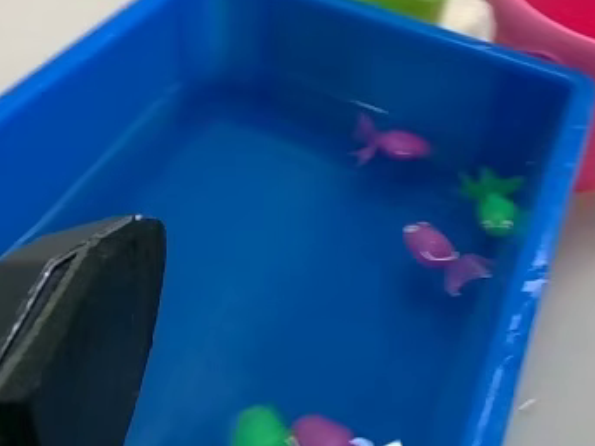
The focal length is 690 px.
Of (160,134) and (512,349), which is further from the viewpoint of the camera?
(160,134)

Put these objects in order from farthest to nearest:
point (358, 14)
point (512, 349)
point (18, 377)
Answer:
1. point (358, 14)
2. point (512, 349)
3. point (18, 377)

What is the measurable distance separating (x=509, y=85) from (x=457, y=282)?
86 millimetres

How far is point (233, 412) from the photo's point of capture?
0.736 ft

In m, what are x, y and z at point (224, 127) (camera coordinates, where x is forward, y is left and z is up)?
(0.334, 0.035, 0.046)

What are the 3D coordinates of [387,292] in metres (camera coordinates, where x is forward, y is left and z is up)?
(0.266, -0.035, -0.027)

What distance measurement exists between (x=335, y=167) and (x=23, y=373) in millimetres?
261

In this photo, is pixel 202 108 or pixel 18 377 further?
pixel 202 108

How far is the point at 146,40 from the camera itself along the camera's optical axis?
0.294m

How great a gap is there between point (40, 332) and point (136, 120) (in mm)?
258

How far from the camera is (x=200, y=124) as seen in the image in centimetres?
33.4

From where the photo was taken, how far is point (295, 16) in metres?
0.308

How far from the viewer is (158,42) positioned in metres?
0.302

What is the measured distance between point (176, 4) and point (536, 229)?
0.605 feet

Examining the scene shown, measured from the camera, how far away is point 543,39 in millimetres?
276

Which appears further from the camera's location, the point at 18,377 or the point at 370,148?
the point at 370,148

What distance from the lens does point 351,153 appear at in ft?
1.060

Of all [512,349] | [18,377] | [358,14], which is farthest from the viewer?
[358,14]

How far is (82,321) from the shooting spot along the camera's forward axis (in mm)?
72

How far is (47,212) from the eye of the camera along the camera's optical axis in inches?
11.08

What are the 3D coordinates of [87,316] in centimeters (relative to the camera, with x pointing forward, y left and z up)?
(7.4, 2.2, -1.0)

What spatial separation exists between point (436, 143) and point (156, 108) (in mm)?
131

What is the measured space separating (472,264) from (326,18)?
0.414 ft
